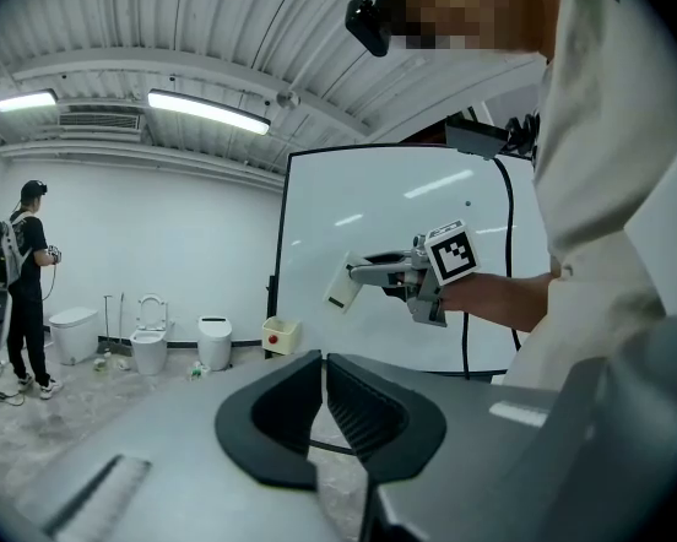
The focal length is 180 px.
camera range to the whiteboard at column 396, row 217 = 26.0 in
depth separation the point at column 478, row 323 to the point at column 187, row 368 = 38.9 in
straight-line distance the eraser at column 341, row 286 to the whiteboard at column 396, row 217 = 17.6 in
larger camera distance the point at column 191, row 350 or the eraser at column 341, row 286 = the point at column 191, row 350
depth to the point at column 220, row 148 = 82.3 in
